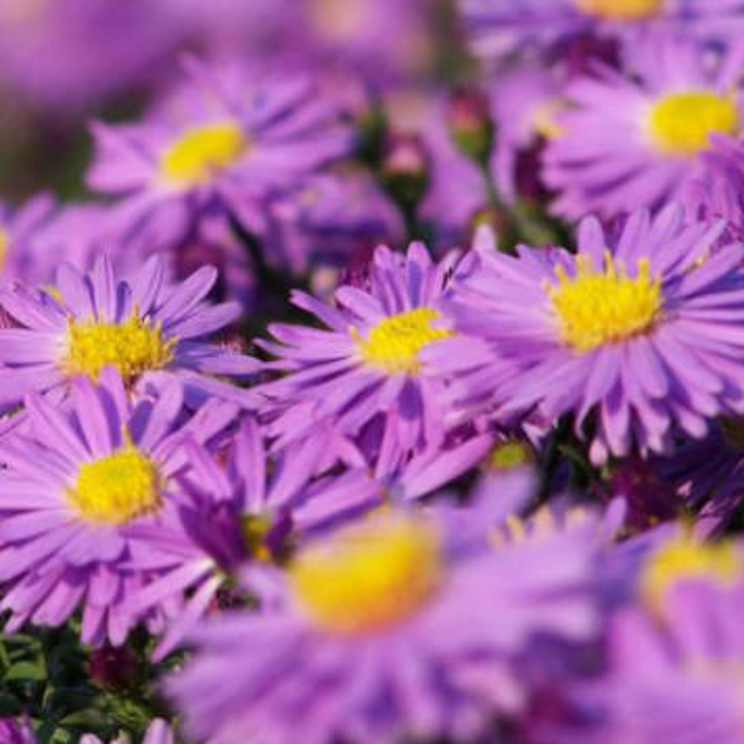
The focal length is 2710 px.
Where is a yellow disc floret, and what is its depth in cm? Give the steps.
Location: (368, 575)
Endpoints: (299, 602), (437, 546)
Span in the image = √((437 − 299)² + (602 − 546)²) = 149 px
True span ≈ 1.2 cm
Distance = focal length × true span / span in the image = 2710 × 1.2 / 149 = 21.8 cm
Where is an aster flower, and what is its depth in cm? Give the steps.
Location: (387, 640)
Endpoints: (178, 703), (592, 577)
Span in the image = √((592 − 178)² + (703 − 577)²) = 433 px
True span ≈ 3.4 cm
Distance = focal length × true span / span in the image = 2710 × 3.4 / 433 = 21.3 cm
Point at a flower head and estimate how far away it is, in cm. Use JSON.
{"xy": [103, 337], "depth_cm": 29.5}
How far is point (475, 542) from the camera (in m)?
0.22
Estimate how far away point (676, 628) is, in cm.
21.0
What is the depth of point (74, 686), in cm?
29.0
